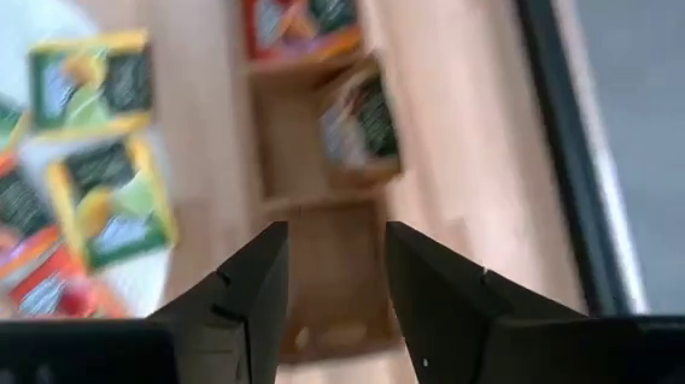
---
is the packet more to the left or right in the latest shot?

Left.

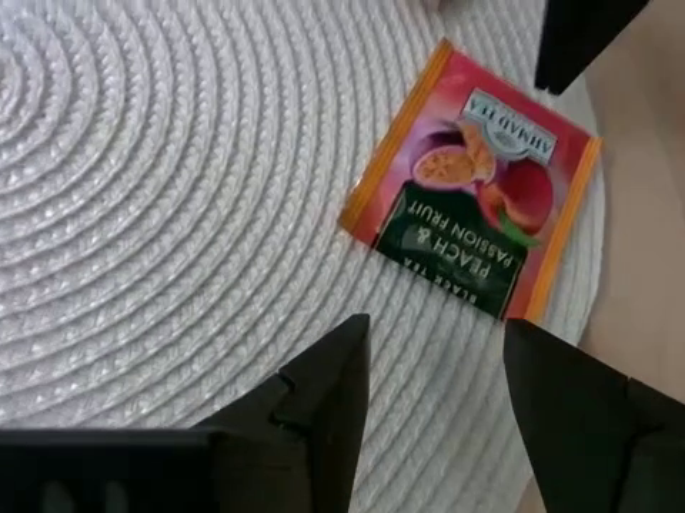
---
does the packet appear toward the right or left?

Right.

